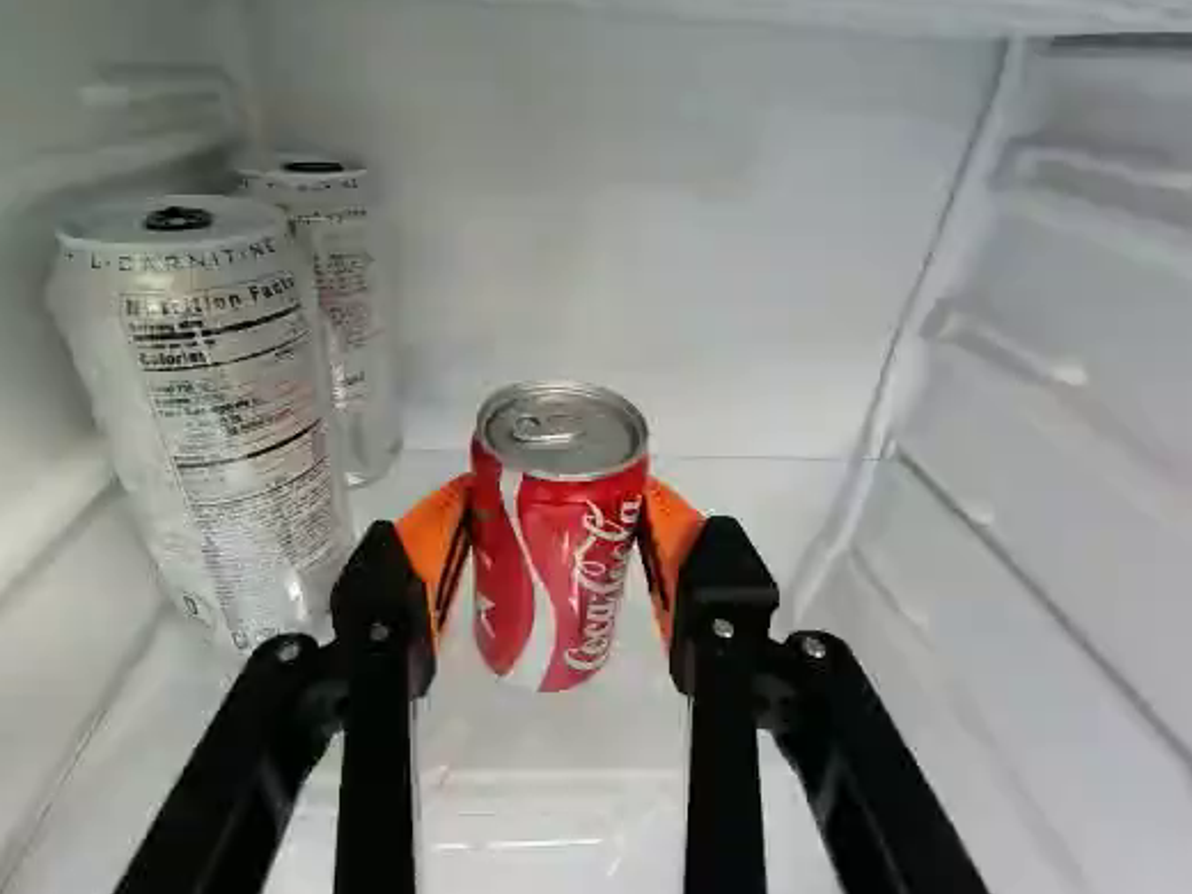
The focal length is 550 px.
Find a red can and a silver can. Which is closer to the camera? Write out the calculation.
Red can: pixel (555, 597), depth ~ 17.7 cm
Silver can: pixel (177, 294), depth ~ 13.5 cm
Depths: 13.5 < 17.7
Closer to the camera: silver can
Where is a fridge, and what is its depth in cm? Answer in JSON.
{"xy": [844, 150], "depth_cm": 28.5}
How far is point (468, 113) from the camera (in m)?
0.268
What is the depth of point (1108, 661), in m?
0.221
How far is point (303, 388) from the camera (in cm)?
16.8
